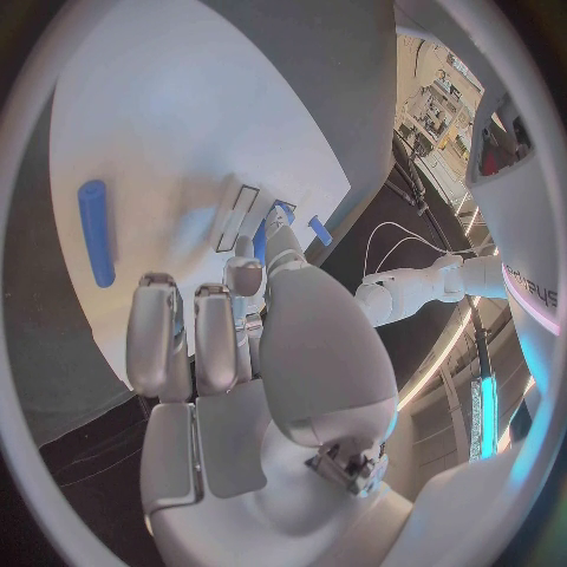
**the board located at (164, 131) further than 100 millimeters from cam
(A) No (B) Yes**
A

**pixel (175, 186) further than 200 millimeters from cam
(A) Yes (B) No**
B

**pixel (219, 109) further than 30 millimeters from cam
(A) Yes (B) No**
A

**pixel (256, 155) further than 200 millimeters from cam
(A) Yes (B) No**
B

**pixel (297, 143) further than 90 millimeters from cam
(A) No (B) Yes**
B

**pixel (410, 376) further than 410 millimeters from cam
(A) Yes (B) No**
A

